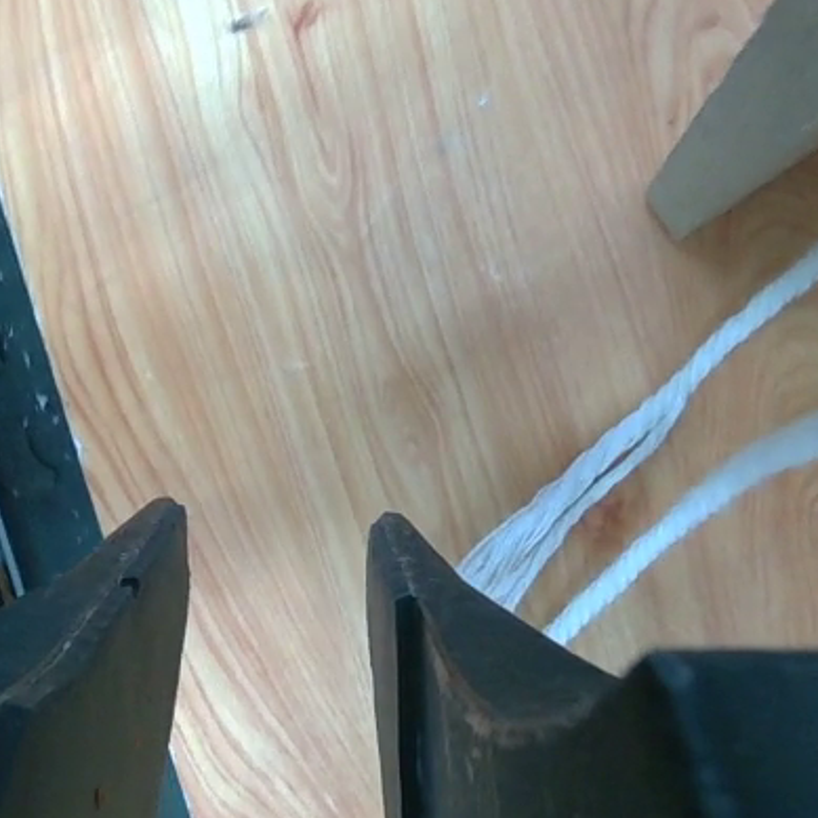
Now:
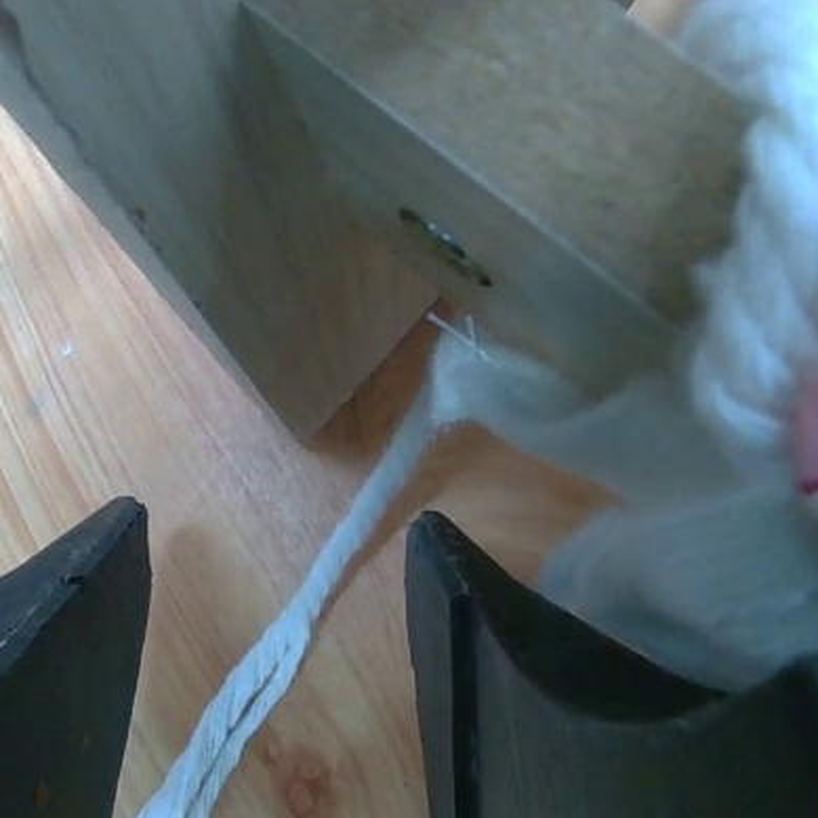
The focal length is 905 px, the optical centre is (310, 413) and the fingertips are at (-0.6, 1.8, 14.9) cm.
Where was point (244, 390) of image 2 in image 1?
[641, 176]
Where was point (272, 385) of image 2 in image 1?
[674, 179]
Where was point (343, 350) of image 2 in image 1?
[763, 164]
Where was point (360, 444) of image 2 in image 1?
[728, 251]
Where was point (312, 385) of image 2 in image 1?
[708, 188]
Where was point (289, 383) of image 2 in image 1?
[691, 182]
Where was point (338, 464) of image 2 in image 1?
[700, 263]
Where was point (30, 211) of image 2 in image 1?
out of view
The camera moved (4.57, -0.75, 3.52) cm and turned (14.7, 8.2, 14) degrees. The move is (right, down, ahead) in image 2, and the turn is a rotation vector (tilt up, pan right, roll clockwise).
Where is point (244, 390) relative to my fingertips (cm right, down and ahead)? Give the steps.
In image 1: (641, 176)
Lens distortion: small
With the camera's turn undone = (641, 176) rotated by (-14.7, -8.2, -14) degrees = (457, 364)
Parallax in x = 457 - 244 = 213 px
Pixels from centre = 457 - 310 = 147 px
Depth = (focal length * move right - pixels from centre * move ahead) / parallax = (905 * 4.57 - 147 * 3.52) / 213 = (4135.85 - 517.44) / 213 = 3618.41 / 213 = 17.0 cm
Right of the camera = (x - centre x) * depth / focal length = (244 - 310) * 17.0 / 905 = -1.2 cm
Down from the camera = (y - centre y) * depth / focal length = (390 - 413) * 17.0 / 905 = -0.4 cm
From the fingertips = (right, down, depth) - fingertips = (-1.2, -0.4, 17.0) - (-0.6, 1.8, 14.9) = (-0.6, -2.2, 2.1) cm
If I closed now, would that point be between the fingertips? no
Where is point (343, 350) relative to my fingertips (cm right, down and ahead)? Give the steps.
In image 1: (763, 164)
Lens distortion: small
With the camera's turn undone = (763, 164) rotated by (-14.7, -8.2, -14) degrees = (556, 331)
Parallax in x = 556 - 343 = 213 px
Pixels from centre = 556 - 310 = 246 px
Depth = (focal length * move right - pixels from centre * move ahead) / parallax = (905 * 4.57 - 246 * 3.52) / 213 = (4135.85 - 865.92) / 213 = 3269.93 / 213 = 15.4 cm
Right of the camera = (x - centre x) * depth / focal length = (343 - 310) * 15.4 / 905 = 0.6 cm
Down from the camera = (y - centre y) * depth / focal length = (350 - 413) * 15.4 / 905 = -1.1 cm
From the fingertips = (right, down, depth) - fingertips = (0.6, -1.1, 15.4) - (-0.6, 1.8, 14.9) = (1.2, -2.9, 0.5) cm
If I closed now, would that point be between the fingertips? no
